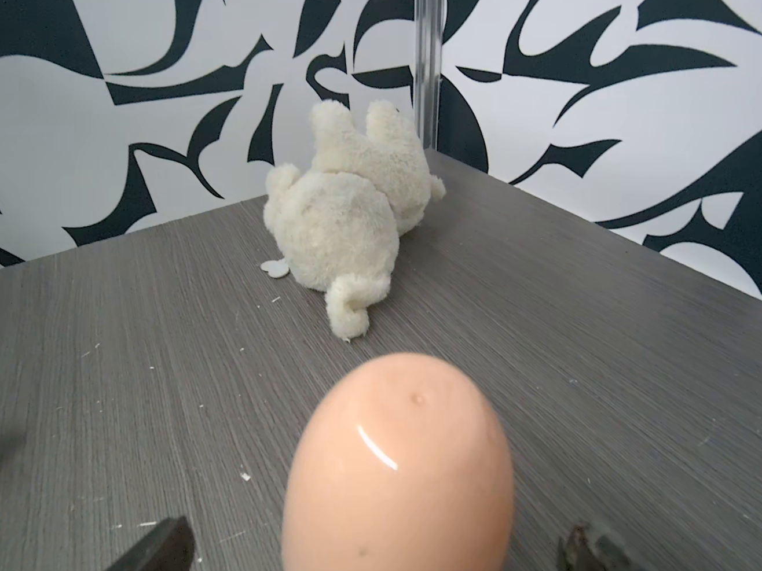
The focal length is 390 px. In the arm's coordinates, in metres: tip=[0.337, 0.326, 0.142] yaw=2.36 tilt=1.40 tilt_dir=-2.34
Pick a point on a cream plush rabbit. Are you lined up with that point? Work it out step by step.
Cream plush rabbit: pixel (344, 229)
Spot straight below the gripper: (389, 537)
Offset right in the image ≈ -0.041 m
Offset up in the image ≈ 0.249 m
Image right, in the arm's axes = (cos(yaw), sin(yaw)) = (cos(2.36), sin(2.36)) = (-0.710, 0.704)
Image up, in the arm's axes = (-sin(yaw), cos(yaw)) = (-0.704, -0.710)
Move = offset right · image right + offset up · image up = -0.041 · (-0.710, 0.704) + 0.249 · (-0.704, -0.710) = (-0.146, -0.206) m
Target = tip + move = (0.337, 0.326) + (-0.146, -0.206) = (0.191, 0.120) m
Distance to move = √((-0.146)² + (-0.206)²) = 0.252 m
Lined up (within 0.02 m)? 0.252 ≥ 0.02, so no
